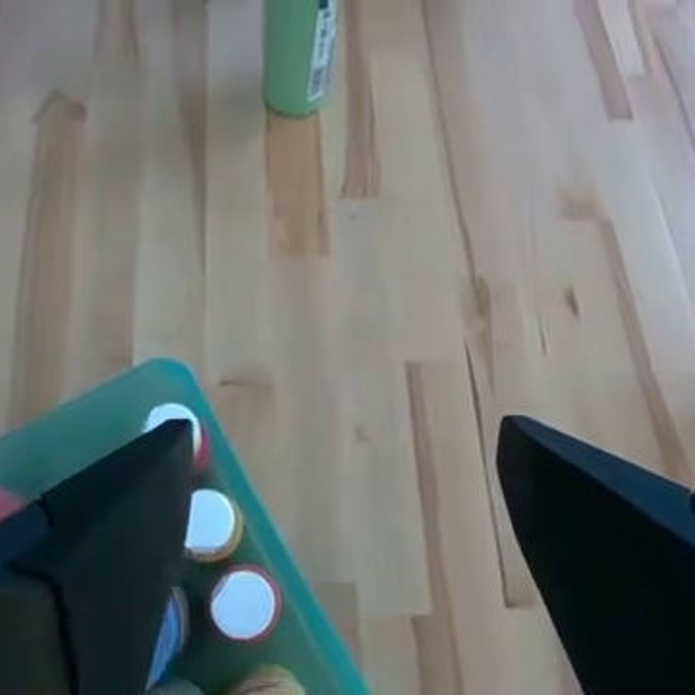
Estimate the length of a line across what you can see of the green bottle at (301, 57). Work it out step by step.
True span ≈ 4.8 cm
Edges: (265, 56), (331, 58)
Span in pixels = √((331 - 265)² + (58 - 56)²) = 66 px
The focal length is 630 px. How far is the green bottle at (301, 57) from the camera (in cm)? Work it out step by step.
Depth = focal length × true span / span in pixels = 630 × 4.8 / 66 = 45.8 cm
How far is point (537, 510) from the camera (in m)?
0.093
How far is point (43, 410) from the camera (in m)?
0.388
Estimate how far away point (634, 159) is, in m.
0.501
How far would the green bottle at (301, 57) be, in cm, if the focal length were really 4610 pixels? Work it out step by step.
Depth = focal length × true span / span in pixels = 4610 × 4.8 / 66 = 335.3 cm
